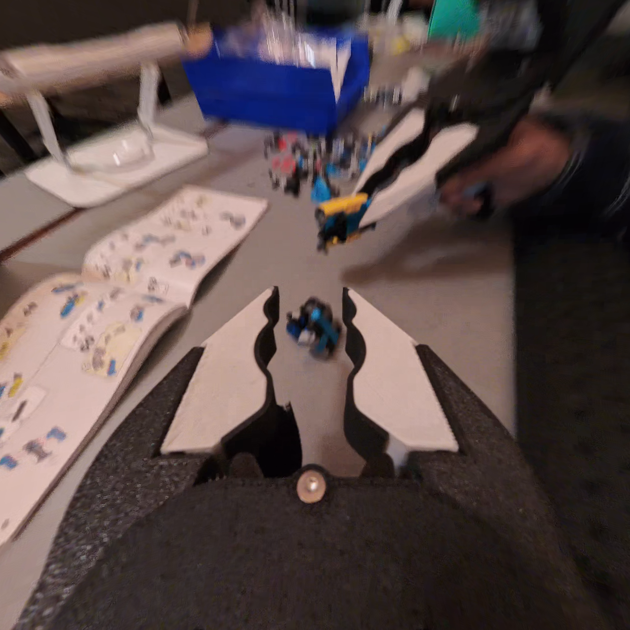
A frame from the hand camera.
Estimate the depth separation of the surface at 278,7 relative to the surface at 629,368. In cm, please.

291.1

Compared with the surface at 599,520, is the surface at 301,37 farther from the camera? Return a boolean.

true

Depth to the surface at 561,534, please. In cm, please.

13.5

